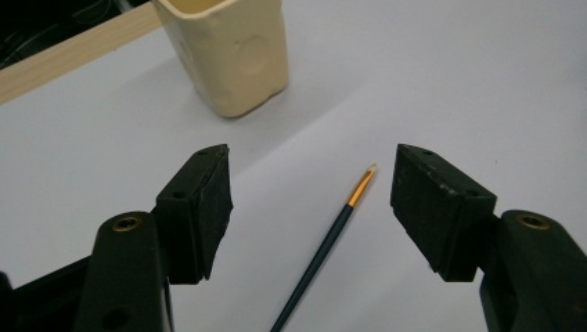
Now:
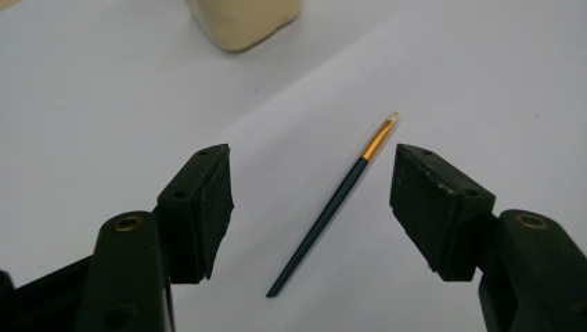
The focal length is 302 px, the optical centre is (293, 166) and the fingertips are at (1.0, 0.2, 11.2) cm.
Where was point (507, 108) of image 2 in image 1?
[471, 155]
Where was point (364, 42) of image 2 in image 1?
[344, 105]
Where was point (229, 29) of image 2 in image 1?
[227, 98]
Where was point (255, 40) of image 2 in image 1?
[249, 108]
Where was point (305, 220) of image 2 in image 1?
[299, 264]
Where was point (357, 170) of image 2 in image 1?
[344, 215]
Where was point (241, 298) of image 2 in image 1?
out of view
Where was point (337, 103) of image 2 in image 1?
[322, 157]
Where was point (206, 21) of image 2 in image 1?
[208, 93]
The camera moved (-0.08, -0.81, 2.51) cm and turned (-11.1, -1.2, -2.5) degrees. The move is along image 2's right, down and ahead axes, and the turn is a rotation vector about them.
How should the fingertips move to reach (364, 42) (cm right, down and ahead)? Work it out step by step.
Match in image 1: (344, 105)
Lens distortion: small
With the camera's turn undone = (344, 105) rotated by (11.1, 1.2, 2.5) degrees = (358, 43)
Disparity in x = 358 - 364 = -6 px, too small to triangulate
Estimated depth: about 24.4 cm
Right of the camera = (x - centre x) * depth / focal length = (364 - 293) * 24.4 / 302 = 5.7 cm
Down from the camera = (y - centre y) * depth / focal length = (42 - 166) * 24.4 / 302 = -10.0 cm
Offset = (right, down, depth) - fingertips = (5.7, -10.0, 24.4) - (1.0, 0.2, 11.2) = (4.7, -10.2, 13.2) cm
Between the fingers? no
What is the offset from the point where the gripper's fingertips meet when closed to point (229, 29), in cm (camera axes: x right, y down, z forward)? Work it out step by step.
Match in image 1: (227, 98)
Lens distortion: small
With the camera's turn undone = (227, 98) rotated by (11.1, 1.2, 2.5) degrees = (234, 30)
Disparity in x = 234 - 229 = 5 px, too small to triangulate
Estimated depth: about 22.0 cm
Right of the camera = (x - centre x) * depth / focal length = (229 - 293) * 22.0 / 302 = -4.7 cm
Down from the camera = (y - centre y) * depth / focal length = (29 - 166) * 22.0 / 302 = -10.0 cm
Offset = (right, down, depth) - fingertips = (-4.7, -10.0, 22.0) - (1.0, 0.2, 11.2) = (-5.7, -10.2, 10.8) cm
Between the fingers? no
